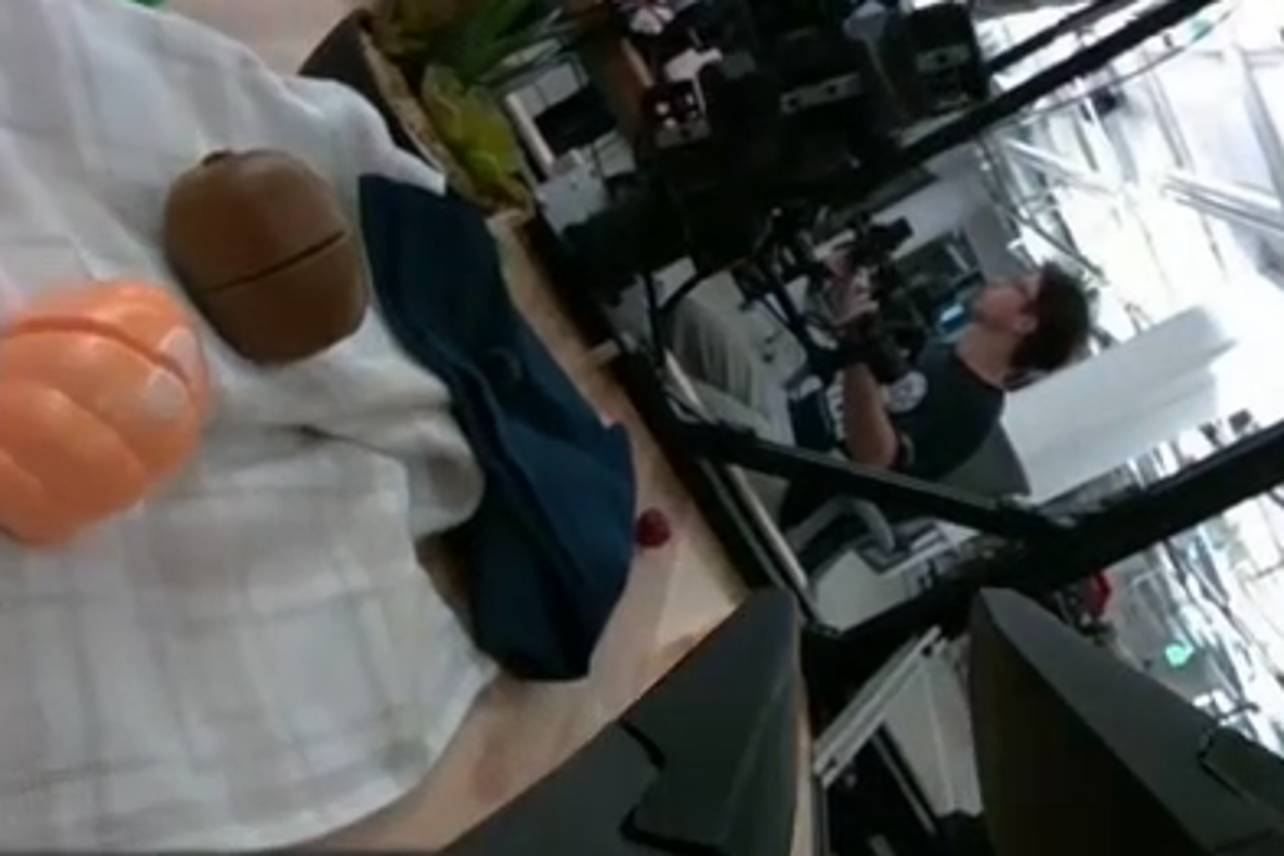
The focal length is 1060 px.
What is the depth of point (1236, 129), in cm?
458.7
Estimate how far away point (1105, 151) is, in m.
4.945
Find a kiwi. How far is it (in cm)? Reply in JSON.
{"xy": [269, 249], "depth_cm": 32.2}
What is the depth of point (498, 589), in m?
0.413
